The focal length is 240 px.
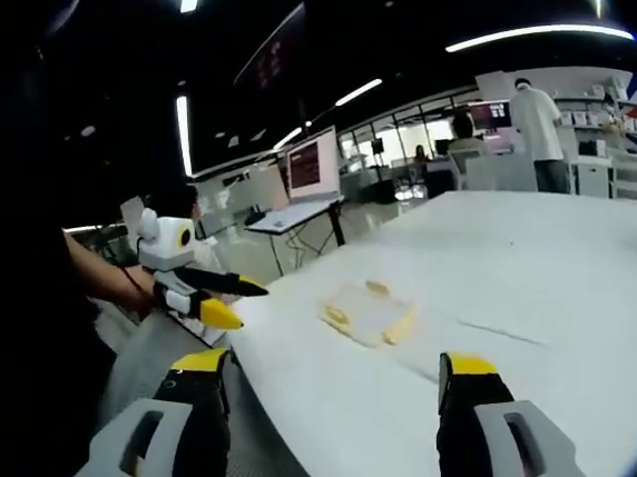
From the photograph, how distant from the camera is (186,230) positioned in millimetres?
284

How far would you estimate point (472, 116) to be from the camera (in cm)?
247.1

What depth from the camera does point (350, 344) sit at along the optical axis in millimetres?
334

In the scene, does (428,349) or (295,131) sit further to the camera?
(295,131)

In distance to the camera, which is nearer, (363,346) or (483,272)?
(363,346)

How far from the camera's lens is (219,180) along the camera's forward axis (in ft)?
16.281

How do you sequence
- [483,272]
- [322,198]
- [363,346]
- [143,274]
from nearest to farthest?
[143,274], [363,346], [483,272], [322,198]

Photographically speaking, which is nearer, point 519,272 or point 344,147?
point 519,272

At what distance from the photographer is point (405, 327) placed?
32.6 centimetres

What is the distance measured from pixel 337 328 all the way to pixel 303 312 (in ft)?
0.348

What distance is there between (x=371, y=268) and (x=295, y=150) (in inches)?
24.38

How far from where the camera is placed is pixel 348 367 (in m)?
0.288

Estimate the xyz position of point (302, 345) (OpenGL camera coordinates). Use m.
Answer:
(-0.028, -0.176, -0.363)

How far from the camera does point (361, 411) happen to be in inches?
8.31

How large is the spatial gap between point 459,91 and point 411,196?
270.3 centimetres

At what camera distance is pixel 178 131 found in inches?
122.92

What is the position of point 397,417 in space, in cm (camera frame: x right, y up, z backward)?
(8.2, -19.1, -18.9)

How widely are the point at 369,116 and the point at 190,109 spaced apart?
390.0 centimetres

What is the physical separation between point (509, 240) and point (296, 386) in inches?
22.27

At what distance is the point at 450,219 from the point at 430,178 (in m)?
4.078

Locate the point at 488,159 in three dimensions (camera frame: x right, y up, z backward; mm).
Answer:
(1018, 499, -1106)

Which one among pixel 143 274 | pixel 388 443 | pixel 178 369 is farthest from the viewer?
pixel 143 274

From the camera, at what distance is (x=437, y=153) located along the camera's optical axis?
430.1 cm
